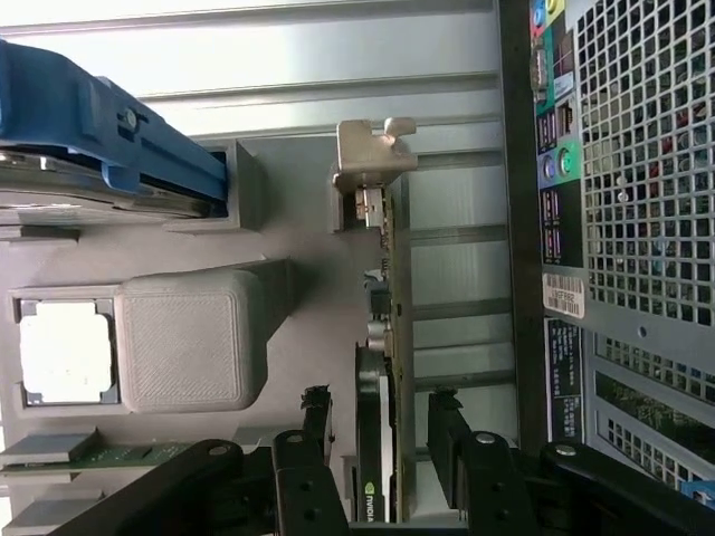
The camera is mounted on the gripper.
1. Is the gpu near [382, 334] farther from the camera than the point at [479, 191], or is it the other way around?
The point at [479, 191] sits farther back.
2. Which one is closer up, the point at [404, 41] or the point at [218, 151]?
The point at [218, 151] is closer.
3. I'd like the distance from the camera to the point at [310, 30]. A rough figure will do.
It's about 22 cm away.
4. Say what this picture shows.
A robot gripper is poised around an upright Nvidia graphics card on a grey fixture, with other computer parts and a metal computer case nearby.
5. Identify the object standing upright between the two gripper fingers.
It is an Nvidia graphics card.
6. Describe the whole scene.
Two black gripper fingers reach in from the bottom, on either side of an upright graphics card marked Nvidia. To the left, a grey fixture holds computer parts, including a square processor with a metal lid and a blue part at the top. To the right is a metal computer case with a mesh panel and a column of ports, and ridged metallic strips run behind the card.
